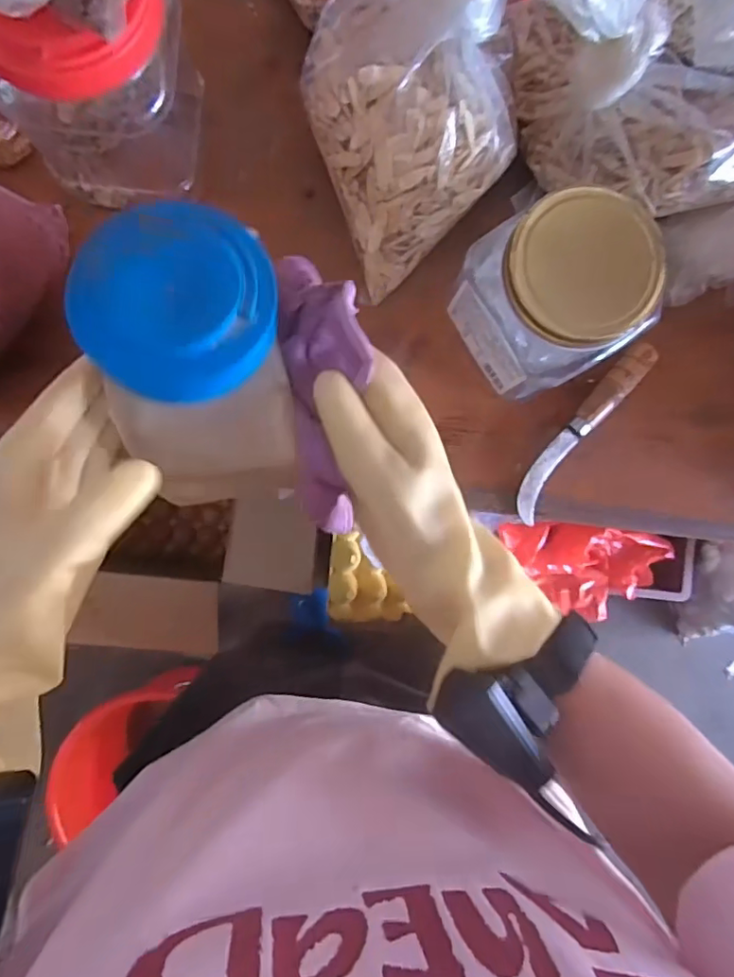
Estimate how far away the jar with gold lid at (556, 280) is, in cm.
40.4
